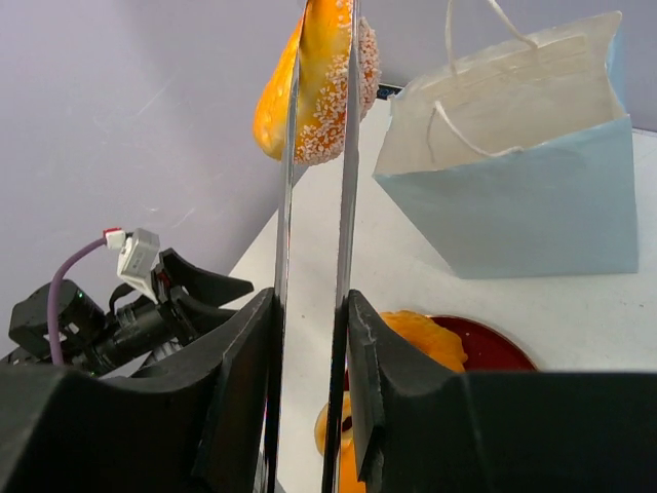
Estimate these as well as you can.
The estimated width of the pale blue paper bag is 20.4 cm.
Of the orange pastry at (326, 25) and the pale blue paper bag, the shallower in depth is the orange pastry.
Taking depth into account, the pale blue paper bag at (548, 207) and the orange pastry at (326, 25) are 30.7 cm apart.
